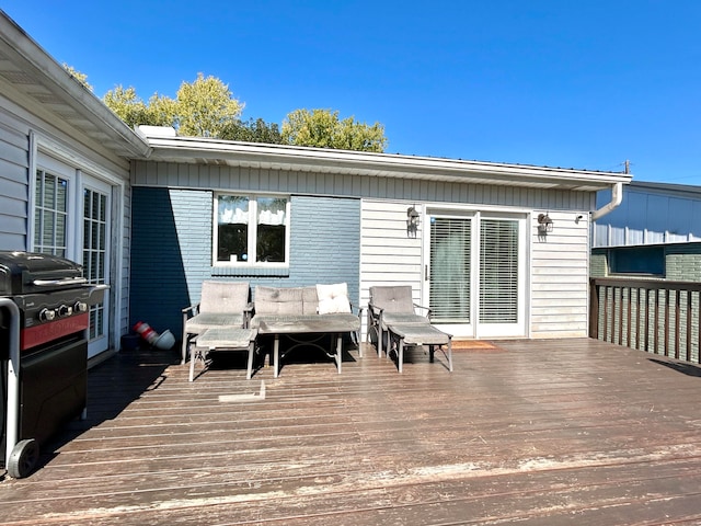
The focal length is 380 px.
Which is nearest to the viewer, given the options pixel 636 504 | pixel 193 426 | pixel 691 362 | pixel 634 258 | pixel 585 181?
pixel 636 504

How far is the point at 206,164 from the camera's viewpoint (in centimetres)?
518

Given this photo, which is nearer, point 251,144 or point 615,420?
point 615,420

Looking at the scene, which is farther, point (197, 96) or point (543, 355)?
point (197, 96)

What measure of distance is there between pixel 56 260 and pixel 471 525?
2730 mm

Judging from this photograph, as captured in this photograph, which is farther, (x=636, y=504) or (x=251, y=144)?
(x=251, y=144)

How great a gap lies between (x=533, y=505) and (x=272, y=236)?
4437 mm

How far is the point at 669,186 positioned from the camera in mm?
10297

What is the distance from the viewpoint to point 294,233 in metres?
5.45

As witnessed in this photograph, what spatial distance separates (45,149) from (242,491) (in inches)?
124

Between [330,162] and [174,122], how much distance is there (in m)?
20.0

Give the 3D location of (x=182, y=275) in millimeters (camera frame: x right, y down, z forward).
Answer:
(-2283, 171, 5199)

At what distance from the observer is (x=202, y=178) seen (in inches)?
205

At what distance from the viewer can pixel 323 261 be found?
5523 millimetres

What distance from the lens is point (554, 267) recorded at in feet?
20.5

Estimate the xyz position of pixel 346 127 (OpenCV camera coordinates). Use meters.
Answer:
(-0.22, -7.62, 21.56)

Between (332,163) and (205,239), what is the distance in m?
2.02

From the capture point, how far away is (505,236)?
20.1 feet

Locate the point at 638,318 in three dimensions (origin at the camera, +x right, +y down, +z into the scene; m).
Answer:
(4.07, 0.78, 5.42)

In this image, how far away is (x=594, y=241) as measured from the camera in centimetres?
1202

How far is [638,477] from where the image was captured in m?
2.10

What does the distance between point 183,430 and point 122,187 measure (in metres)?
3.45

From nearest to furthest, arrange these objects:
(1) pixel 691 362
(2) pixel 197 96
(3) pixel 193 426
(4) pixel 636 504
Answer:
(4) pixel 636 504
(3) pixel 193 426
(1) pixel 691 362
(2) pixel 197 96
